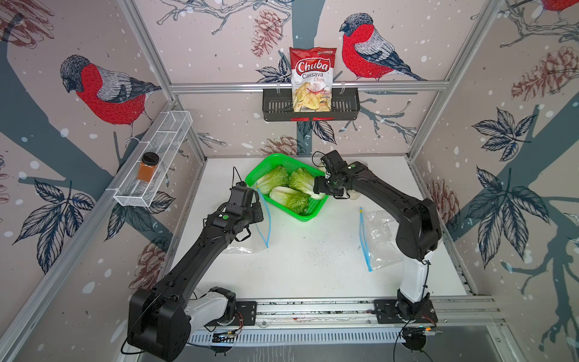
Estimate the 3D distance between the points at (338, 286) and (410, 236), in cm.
42.4
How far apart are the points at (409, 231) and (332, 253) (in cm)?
44.9
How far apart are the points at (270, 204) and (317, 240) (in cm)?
26.2
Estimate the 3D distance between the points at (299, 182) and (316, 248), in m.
0.293
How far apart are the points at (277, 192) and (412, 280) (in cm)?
60.2
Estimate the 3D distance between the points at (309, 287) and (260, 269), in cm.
19.8
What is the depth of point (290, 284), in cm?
81.1
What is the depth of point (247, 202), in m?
0.647
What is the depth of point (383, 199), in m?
0.567
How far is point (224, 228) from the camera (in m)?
0.546
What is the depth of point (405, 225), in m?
0.501
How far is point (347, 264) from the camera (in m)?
0.854
